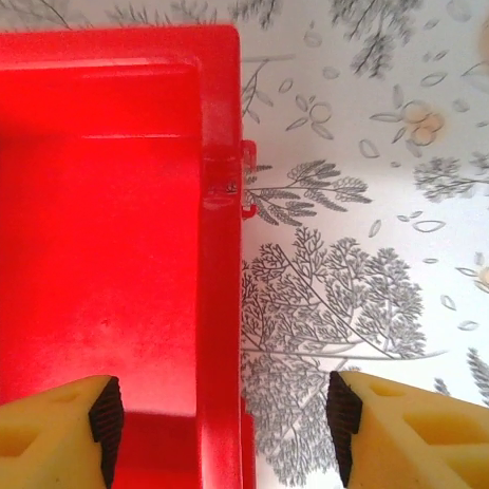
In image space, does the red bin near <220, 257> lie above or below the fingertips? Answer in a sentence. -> In the shot, the red bin near <220, 257> is above the fingertips.
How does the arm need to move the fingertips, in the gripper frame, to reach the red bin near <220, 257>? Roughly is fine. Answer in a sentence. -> For the jaws to reach the red bin near <220, 257>, they need to travel 0 cm left, 3 cm up and 1 cm forward.
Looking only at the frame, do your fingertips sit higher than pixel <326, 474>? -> Yes.
